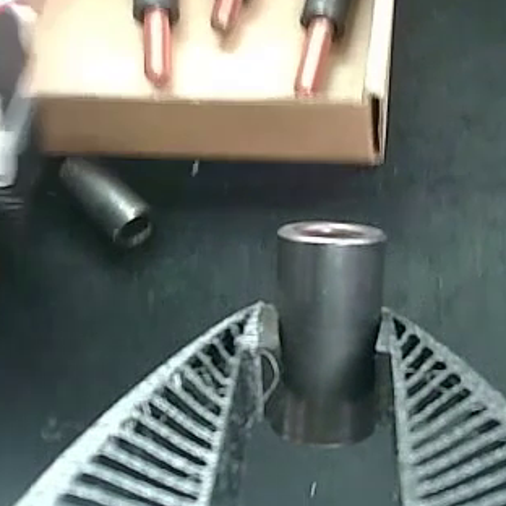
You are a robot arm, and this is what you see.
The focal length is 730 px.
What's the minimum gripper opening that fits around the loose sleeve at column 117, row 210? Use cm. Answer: 1.7
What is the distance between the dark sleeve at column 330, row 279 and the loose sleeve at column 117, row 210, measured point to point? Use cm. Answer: 14.9
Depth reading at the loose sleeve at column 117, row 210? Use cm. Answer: 24.9
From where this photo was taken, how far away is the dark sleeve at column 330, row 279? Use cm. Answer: 12.0
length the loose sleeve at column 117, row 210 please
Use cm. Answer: 4.0
